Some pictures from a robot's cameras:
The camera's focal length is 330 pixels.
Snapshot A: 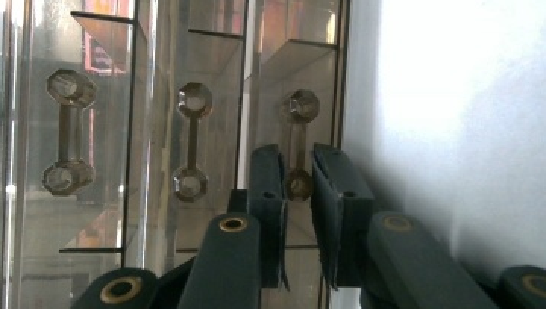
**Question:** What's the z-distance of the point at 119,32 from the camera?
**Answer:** around 9.7 cm

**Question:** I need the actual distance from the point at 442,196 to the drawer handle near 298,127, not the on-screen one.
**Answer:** around 4.3 cm

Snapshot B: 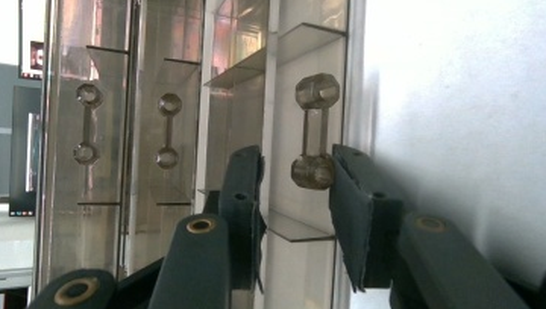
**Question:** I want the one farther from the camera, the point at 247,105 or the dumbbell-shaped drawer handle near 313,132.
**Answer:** the point at 247,105

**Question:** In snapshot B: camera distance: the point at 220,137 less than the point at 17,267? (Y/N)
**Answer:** Y

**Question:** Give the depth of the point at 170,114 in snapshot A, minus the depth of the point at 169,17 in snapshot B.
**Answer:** -5.7 cm

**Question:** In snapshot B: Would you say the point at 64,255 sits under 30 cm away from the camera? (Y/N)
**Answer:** Y

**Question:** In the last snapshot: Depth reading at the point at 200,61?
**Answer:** around 16.6 cm

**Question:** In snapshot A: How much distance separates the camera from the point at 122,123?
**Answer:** around 9.8 cm

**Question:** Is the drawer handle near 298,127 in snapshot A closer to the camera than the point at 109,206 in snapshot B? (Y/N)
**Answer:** Y

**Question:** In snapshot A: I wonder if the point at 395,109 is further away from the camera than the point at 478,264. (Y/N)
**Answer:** Y

